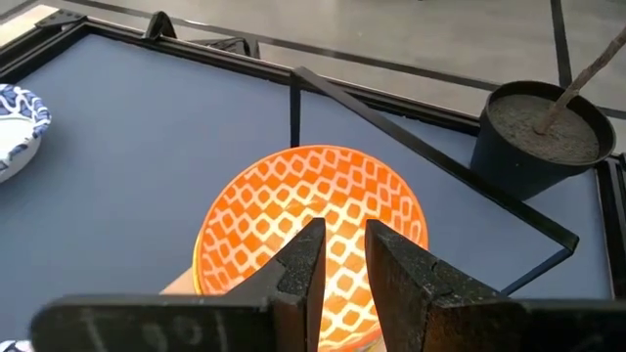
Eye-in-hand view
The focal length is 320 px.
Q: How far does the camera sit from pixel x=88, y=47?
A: ~22.0 inches.
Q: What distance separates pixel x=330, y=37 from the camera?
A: ~86.7 inches.
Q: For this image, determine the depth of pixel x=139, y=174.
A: ~15.7 inches.
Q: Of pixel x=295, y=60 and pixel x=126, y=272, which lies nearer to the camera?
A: Pixel x=126, y=272.
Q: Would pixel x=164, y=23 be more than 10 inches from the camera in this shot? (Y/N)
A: Y.
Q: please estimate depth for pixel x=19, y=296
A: ~12.2 inches.
